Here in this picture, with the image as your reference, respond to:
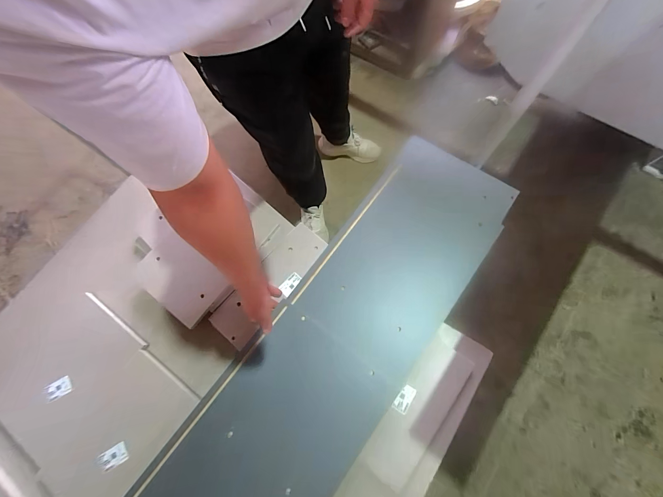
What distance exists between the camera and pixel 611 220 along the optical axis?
4.125 ft

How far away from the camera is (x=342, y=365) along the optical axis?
72.9 centimetres

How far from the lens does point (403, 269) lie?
31.50 inches

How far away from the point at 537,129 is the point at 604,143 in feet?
0.949

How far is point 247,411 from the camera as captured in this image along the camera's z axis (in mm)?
656

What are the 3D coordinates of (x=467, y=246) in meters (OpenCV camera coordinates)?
(0.353, -0.006, 0.758)

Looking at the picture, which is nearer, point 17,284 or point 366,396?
point 366,396

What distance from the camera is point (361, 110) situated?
133.6 cm

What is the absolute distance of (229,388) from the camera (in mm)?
654

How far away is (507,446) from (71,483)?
1255mm

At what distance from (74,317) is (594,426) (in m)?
1.680

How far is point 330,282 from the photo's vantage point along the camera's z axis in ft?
2.659

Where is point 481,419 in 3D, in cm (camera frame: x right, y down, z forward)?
(54.4, 62.2, 106.4)

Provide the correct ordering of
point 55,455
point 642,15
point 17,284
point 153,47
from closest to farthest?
point 153,47, point 55,455, point 642,15, point 17,284

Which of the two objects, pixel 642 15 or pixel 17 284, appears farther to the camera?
pixel 17 284

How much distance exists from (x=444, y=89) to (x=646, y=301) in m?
1.294

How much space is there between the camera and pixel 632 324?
3.630 ft

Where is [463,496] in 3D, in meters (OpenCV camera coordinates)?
(0.440, 0.825, 0.974)

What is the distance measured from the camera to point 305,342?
742mm

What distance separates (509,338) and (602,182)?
824 mm

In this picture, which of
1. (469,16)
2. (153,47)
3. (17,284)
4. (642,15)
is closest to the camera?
(153,47)

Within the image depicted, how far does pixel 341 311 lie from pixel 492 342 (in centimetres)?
74.6

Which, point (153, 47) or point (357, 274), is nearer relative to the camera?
point (153, 47)
